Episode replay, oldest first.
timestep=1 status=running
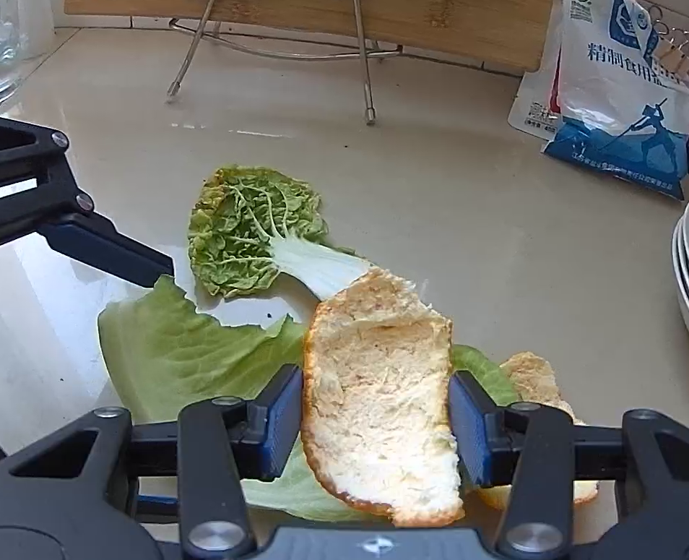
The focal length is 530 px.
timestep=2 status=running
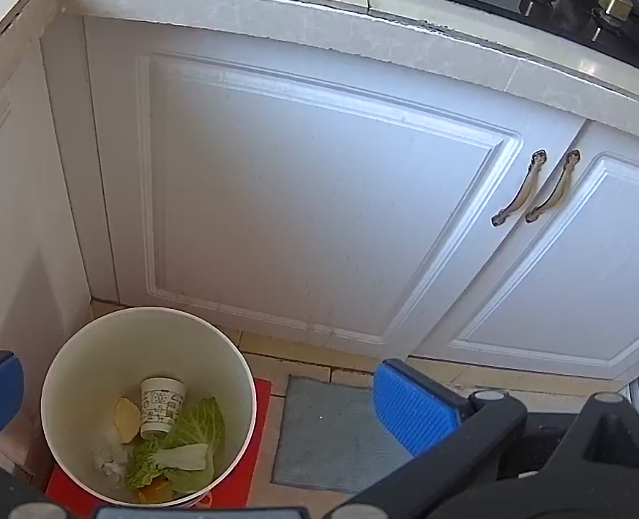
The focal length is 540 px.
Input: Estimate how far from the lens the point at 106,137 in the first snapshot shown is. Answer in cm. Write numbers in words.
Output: thirty-three centimetres
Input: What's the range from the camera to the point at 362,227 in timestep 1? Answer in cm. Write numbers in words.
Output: twenty-nine centimetres
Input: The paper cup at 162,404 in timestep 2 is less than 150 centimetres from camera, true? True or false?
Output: true
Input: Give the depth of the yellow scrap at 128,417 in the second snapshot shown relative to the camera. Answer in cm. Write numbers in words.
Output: seventy-seven centimetres
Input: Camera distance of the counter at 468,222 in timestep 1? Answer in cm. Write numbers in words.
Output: thirty-one centimetres
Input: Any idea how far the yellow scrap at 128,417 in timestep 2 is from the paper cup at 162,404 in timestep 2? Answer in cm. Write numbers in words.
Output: seven centimetres
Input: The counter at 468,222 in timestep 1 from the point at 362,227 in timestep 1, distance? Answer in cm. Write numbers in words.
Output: six centimetres
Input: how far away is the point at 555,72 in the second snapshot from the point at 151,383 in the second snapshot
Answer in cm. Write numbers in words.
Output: sixty-seven centimetres
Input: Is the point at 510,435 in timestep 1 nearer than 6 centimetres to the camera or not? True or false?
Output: false
